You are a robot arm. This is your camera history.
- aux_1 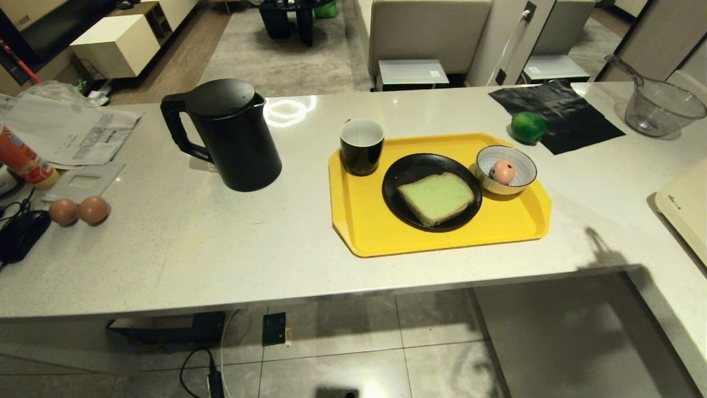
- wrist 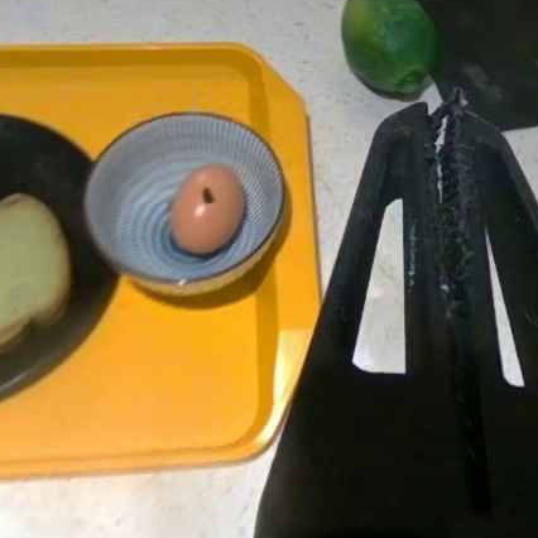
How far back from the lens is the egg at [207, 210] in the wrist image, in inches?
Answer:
About 18.9 in from the camera.
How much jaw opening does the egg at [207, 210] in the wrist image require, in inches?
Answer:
About 1.6 in.
